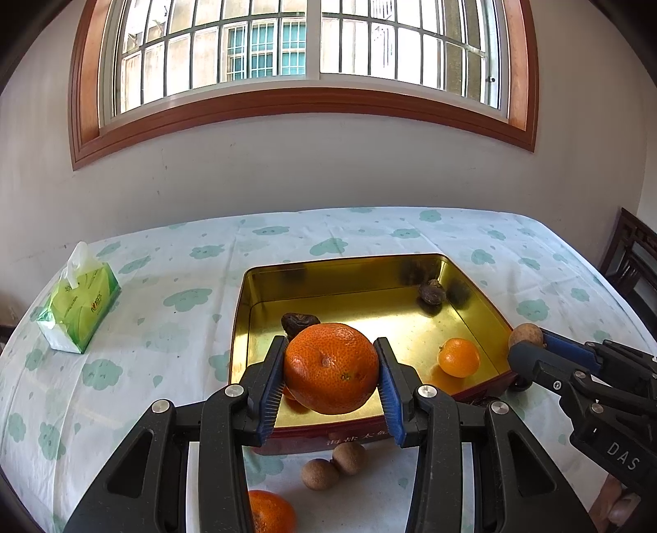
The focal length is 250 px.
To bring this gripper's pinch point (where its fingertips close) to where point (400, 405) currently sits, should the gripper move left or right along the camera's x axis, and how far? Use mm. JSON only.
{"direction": "right", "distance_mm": 24}

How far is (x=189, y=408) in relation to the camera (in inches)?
2.78

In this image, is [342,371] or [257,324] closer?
[342,371]

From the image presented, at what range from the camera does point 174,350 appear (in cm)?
22.1

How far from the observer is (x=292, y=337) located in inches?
8.96

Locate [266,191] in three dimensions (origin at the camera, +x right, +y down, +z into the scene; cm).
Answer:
(-16.3, -22.2, 60.8)

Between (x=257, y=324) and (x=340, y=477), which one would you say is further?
(x=257, y=324)

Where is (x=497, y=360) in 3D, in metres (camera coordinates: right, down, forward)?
(0.167, 0.082, 0.201)

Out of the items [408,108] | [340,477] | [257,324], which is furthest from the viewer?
[408,108]

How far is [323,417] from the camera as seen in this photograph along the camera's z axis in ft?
0.582

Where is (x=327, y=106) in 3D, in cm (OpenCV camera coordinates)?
(-0.8, -41.1, 50.6)

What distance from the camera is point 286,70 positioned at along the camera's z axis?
0.596 meters

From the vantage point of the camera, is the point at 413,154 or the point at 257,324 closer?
the point at 257,324

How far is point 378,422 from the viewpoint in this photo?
0.432ft

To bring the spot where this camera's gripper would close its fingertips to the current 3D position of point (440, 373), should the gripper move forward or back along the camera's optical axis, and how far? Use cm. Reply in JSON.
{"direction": "forward", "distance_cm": 7.9}

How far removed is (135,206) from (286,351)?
0.737 m

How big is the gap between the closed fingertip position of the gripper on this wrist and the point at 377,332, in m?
0.135

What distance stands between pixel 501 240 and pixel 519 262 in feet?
0.303

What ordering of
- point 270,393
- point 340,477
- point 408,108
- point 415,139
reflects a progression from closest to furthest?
point 270,393 < point 340,477 < point 408,108 < point 415,139

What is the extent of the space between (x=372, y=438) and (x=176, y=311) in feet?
0.857

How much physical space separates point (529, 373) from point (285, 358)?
0.432 ft

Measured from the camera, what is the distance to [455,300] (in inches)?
10.85

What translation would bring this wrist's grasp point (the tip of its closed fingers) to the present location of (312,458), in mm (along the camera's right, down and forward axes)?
(-13, 96, 17)

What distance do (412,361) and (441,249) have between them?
0.830ft

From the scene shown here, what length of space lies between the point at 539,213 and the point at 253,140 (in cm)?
109.9

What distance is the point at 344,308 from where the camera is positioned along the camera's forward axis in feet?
0.929

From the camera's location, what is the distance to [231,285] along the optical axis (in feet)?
1.040
